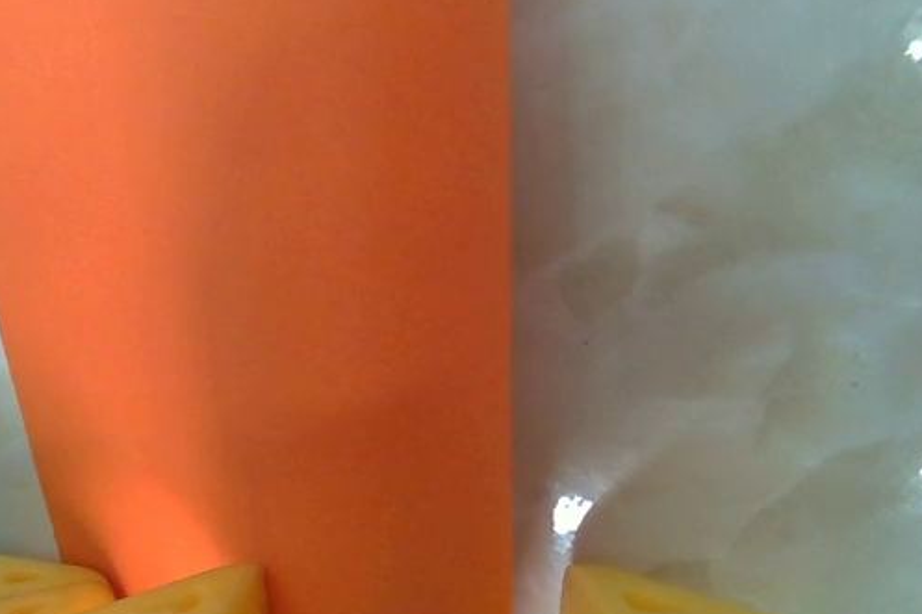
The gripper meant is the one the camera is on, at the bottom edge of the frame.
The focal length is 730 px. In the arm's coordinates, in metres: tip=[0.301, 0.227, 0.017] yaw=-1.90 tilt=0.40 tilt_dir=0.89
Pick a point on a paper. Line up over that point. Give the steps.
Paper: at (262, 243)
Going straight down, the gripper lands at: (428, 576)
Offset right in the image: about -0.022 m
Offset up in the image: about 0.044 m
Image right, in the arm's axes = (cos(yaw), sin(yaw)) = (cos(-1.90), sin(-1.90)) = (-0.323, -0.946)
Image up, in the arm's axes = (-sin(yaw), cos(yaw)) = (0.946, -0.323)
Move = offset right * image right + offset up * image up = -0.022 * (-0.323, -0.946) + 0.044 * (0.946, -0.323) = (0.049, 0.007) m
New position = tip + move = (0.301, 0.227) + (0.049, 0.007) = (0.350, 0.234) m
Distance to move = sqrt(0.049^2 + 0.007^2) = 0.049 m
Lined up already (within 0.02 m)? 0.049 >= 0.02, so no
